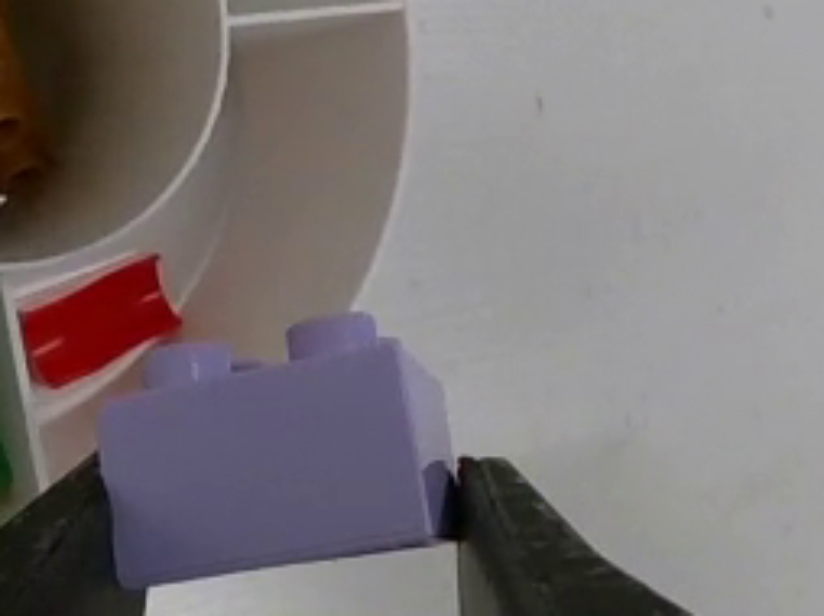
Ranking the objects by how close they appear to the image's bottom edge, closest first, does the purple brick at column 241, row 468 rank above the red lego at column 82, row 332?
yes
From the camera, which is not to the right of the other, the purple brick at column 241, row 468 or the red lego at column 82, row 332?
the red lego
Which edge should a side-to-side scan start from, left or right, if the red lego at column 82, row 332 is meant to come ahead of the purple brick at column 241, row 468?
left
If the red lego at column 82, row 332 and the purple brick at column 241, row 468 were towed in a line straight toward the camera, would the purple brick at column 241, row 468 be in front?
yes
